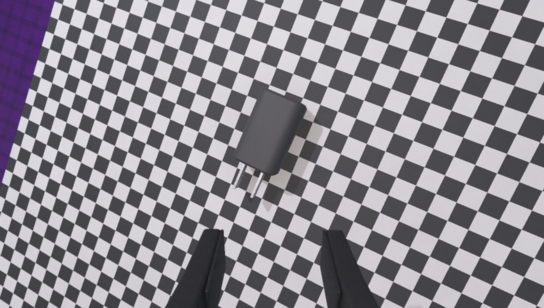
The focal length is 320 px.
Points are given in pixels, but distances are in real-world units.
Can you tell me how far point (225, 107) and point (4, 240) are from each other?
22.2 centimetres

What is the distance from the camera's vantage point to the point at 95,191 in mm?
239

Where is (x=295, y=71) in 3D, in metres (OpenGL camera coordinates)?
(0.015, 0.052, -0.200)

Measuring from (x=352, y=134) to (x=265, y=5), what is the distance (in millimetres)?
99

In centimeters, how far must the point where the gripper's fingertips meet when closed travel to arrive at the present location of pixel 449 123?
12.4

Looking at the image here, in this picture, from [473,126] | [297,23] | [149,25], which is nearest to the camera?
[473,126]

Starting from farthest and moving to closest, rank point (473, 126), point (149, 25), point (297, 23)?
point (149, 25) > point (297, 23) > point (473, 126)

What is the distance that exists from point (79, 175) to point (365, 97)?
8.45 inches

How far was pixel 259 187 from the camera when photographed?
0.682 ft

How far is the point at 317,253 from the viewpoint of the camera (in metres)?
0.200

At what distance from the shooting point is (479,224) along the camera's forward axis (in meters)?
0.178

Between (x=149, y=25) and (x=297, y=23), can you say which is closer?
(x=297, y=23)

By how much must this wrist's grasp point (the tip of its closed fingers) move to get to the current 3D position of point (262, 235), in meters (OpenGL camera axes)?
(-0.007, -0.014, -0.074)

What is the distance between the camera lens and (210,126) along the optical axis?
8.46 inches

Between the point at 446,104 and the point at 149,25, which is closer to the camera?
the point at 446,104

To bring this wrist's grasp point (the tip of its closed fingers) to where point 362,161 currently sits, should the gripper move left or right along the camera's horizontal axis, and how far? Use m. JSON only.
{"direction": "right", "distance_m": 0.054}

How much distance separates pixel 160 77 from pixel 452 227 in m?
0.209

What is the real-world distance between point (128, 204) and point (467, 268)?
0.224 meters

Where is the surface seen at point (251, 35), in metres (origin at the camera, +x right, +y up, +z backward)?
(-0.013, 0.077, -0.206)

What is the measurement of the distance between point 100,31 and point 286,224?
0.193m

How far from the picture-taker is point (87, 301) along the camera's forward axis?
0.804ft

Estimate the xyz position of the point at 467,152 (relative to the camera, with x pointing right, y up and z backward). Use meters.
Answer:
(0.109, 0.001, -0.178)

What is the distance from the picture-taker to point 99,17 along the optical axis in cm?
23.3

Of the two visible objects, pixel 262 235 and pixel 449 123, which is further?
pixel 262 235

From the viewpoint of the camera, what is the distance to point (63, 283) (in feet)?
0.819

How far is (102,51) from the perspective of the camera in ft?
0.765
